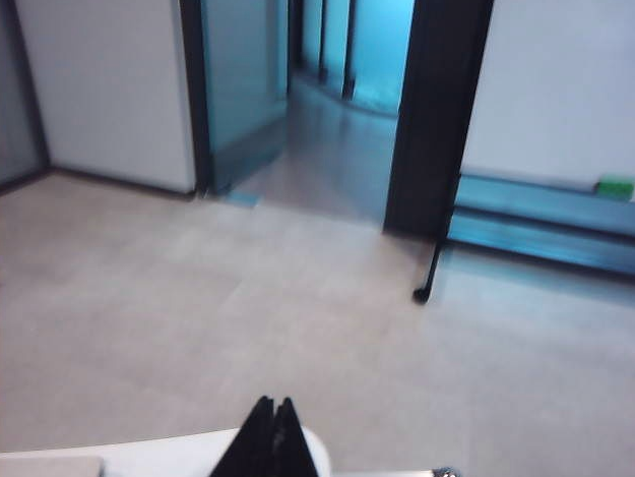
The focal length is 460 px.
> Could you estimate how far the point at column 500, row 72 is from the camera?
1.60 m.
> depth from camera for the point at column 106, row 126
2.57 m.
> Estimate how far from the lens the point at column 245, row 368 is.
1.47 m.
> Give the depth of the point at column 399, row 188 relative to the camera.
2.22 m.
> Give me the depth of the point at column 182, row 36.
2.20 m.
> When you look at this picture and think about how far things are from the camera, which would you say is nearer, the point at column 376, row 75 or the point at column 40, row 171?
The point at column 40, row 171.
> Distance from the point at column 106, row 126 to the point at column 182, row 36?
0.73 m.
